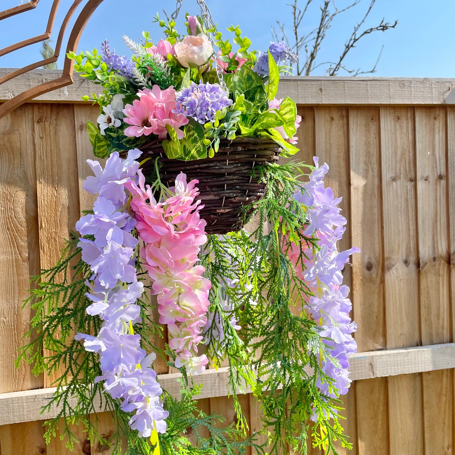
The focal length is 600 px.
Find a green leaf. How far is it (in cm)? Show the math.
Position in the image: (272, 77)
Endpoints: (269, 50), (272, 99)
Apparent span = sqrt((272 - 269)^2 + (99 - 50)^2) = 49 px
Real span: about 9.7 cm
Distance from the camera = focal length * real span / apparent span = 600 * 9.7 / 49 = 118.8 cm
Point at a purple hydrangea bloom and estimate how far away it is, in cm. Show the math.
Position in the image: (202, 101)
Endpoints: (176, 105), (231, 99)
Apparent span = sqrt((231 - 176)^2 + (105 - 99)^2) = 55 px
Real span: about 10.3 cm
Distance from the camera = focal length * real span / apparent span = 600 * 10.3 / 55 = 112.4 cm
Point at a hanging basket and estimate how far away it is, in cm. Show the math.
Position in the image: (219, 178)
Endpoints: (143, 171), (266, 185)
Apparent span = sqrt((266 - 143)^2 + (185 - 171)^2) = 124 px
Real span: about 25.0 cm
Distance from the camera = focal length * real span / apparent span = 600 * 25.0 / 124 = 121.0 cm
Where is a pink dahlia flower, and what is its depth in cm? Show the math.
Position in the image: (153, 113)
Endpoints: (123, 119), (182, 113)
Apparent span = sqrt((182 - 123)^2 + (119 - 113)^2) = 59 px
Real span: about 11.3 cm
Distance from the camera = focal length * real span / apparent span = 600 * 11.3 / 59 = 114.9 cm
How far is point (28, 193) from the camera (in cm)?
175.1
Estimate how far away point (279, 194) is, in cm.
134.9
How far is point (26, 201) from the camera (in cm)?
175.0
